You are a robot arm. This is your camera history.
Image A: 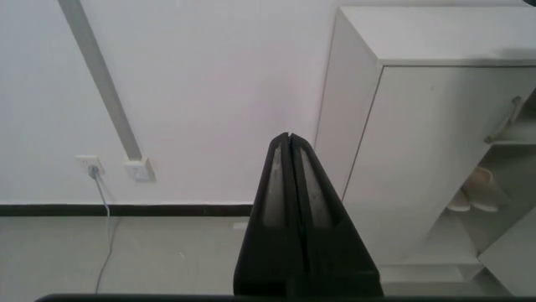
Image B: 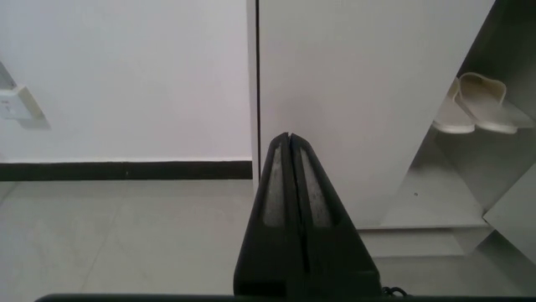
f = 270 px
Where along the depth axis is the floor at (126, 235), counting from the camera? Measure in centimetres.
70.3 centimetres
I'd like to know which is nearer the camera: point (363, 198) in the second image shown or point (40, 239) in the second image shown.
Point (363, 198) in the second image shown
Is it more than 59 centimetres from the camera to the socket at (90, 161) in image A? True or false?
True
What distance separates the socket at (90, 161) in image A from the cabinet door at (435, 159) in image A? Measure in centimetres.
96.7 centimetres
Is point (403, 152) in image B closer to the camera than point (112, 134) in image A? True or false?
True
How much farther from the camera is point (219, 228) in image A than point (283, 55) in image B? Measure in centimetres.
73.8 centimetres
